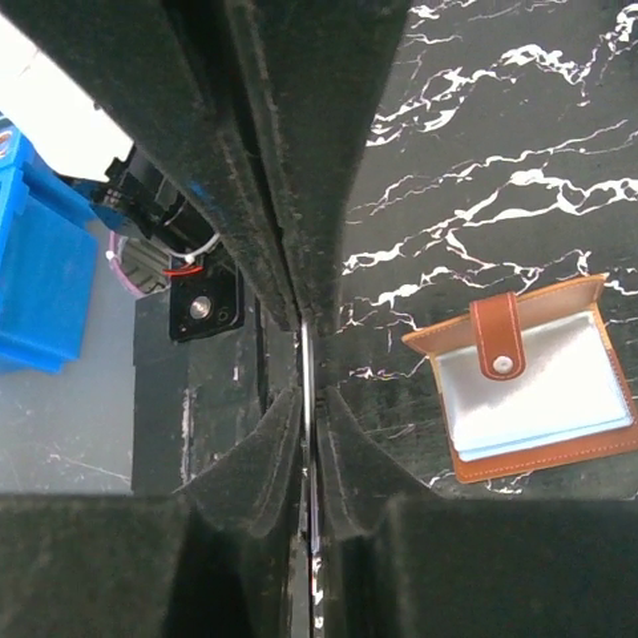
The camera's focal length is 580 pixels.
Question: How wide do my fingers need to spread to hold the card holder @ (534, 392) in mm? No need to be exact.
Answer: Roughly 99 millimeters

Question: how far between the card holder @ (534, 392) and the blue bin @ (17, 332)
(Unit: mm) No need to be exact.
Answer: Roughly 401 millimeters

